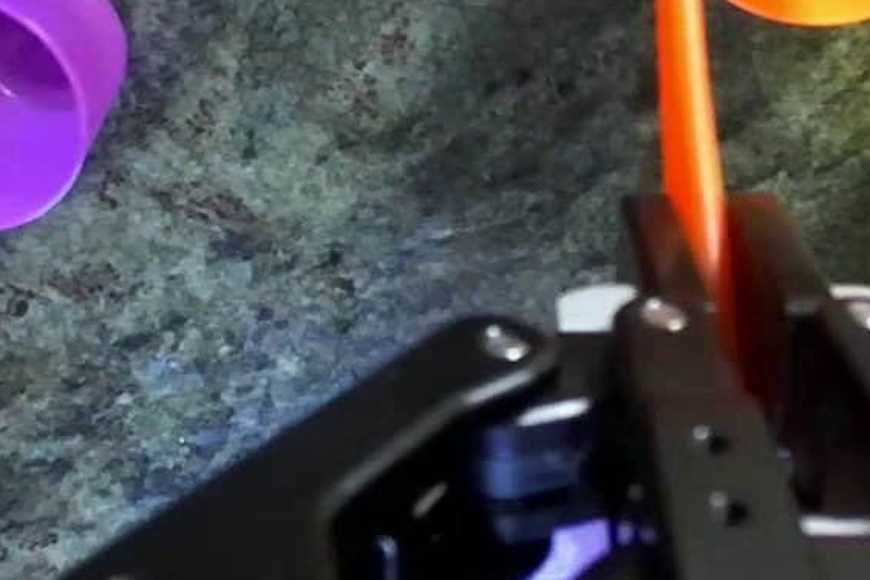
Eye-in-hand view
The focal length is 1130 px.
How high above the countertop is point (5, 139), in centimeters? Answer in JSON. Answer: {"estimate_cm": 3.3}
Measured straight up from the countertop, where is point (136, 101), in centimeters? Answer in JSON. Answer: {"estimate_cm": 0.0}
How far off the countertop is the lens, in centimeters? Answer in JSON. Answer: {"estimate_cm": 41.0}
